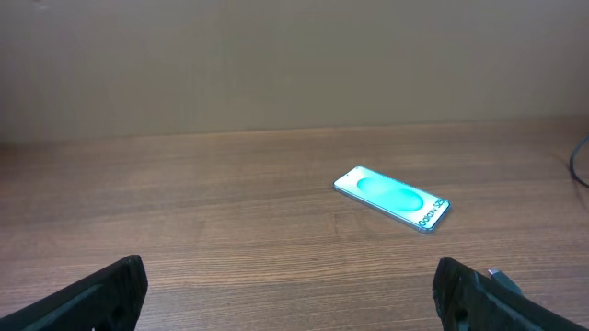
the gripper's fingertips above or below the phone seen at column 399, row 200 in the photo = below
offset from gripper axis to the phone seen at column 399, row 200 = 138 mm to the right, 141 mm down
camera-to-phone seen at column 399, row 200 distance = 393 mm
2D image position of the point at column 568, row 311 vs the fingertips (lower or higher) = lower
